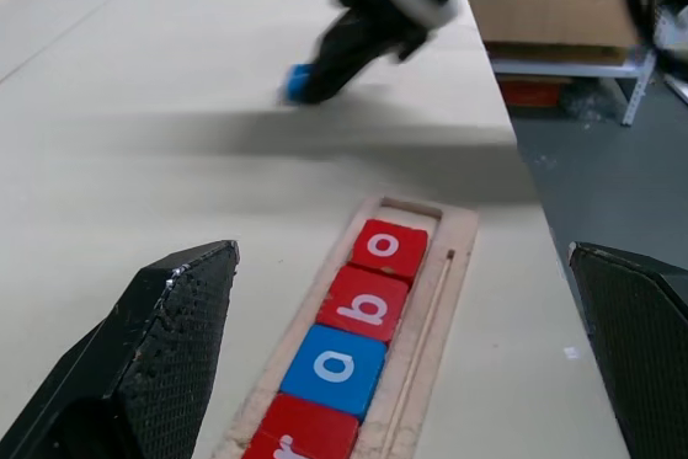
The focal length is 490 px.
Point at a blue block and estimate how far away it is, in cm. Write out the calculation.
Location: (336, 368)
Edges: (296, 354), (377, 383)
Apparent span = sqrt((377 - 296)^2 + (383 - 354)^2) = 86 px
Real span ≈ 3.2 cm
Depth = focal length * real span / apparent span = 490 * 3.2 / 86 = 18.2 cm
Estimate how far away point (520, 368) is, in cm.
18.7
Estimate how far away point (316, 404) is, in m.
0.165
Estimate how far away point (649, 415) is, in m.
0.074
